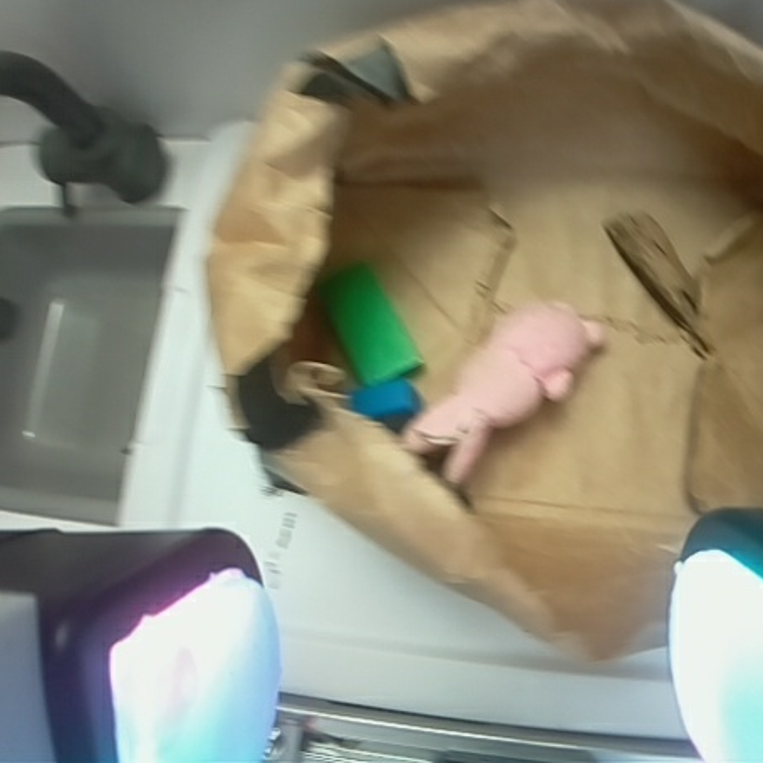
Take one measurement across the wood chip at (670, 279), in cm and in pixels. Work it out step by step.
True size ≈ 2.0 cm
Opposite edges: (649, 294), (685, 269)
Size in the image = √((685 - 649)² + (294 - 269)²) = 44 px
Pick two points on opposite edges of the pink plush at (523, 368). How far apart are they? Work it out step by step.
True size ≈ 8.6 cm
Opposite edges: (446, 457), (573, 312)
Size in the image = √((573 - 446)² + (457 - 312)²) = 193 px
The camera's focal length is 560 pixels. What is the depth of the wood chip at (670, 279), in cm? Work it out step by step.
Depth = focal length × true size / size in the image = 560 × 2.0 / 44 = 25.5 cm
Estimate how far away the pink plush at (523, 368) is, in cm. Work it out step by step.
Depth = focal length × true size / size in the image = 560 × 8.6 / 193 = 25.0 cm
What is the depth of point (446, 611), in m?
0.252
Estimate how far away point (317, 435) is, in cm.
15.3
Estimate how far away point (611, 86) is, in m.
0.241
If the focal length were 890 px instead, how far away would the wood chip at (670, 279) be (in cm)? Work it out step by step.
Depth = focal length × true size / size in the image = 890 × 2.0 / 44 = 40.5 cm
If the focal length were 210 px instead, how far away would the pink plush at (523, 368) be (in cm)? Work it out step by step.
Depth = focal length × true size / size in the image = 210 × 8.6 / 193 = 9.4 cm
